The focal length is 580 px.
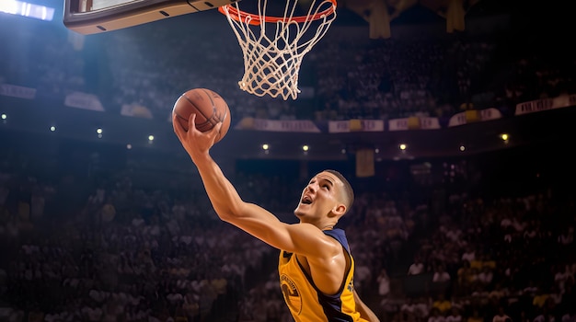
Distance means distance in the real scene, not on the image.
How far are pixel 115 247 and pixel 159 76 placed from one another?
4.43 meters

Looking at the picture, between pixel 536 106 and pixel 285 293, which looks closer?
pixel 285 293

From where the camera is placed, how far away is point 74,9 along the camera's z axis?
3.86m

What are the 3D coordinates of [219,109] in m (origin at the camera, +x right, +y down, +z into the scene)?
(-0.34, -0.26, 2.89)

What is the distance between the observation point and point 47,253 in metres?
11.0

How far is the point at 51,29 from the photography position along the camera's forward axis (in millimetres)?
13359

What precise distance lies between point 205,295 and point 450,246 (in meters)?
5.10

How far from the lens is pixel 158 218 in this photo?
41.0 ft

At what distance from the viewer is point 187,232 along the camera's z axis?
12438 mm

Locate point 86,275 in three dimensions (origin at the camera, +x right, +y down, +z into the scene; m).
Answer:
(-3.81, 2.17, 10.99)

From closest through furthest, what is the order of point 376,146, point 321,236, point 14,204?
point 321,236 → point 14,204 → point 376,146

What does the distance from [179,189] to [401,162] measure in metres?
5.48

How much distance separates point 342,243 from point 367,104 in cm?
1103

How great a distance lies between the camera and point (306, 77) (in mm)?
14898

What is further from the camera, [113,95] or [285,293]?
[113,95]

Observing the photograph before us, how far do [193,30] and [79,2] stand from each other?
11745 mm

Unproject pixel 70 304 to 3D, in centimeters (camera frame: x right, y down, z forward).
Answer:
(-394, 259, 1050)

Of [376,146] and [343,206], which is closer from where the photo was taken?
[343,206]

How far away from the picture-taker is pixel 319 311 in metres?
3.06

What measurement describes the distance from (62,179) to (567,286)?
403 inches

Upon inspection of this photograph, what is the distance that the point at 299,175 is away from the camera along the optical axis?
14.5m

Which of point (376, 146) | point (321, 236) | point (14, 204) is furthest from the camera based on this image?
point (376, 146)

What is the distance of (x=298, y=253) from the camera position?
2896mm
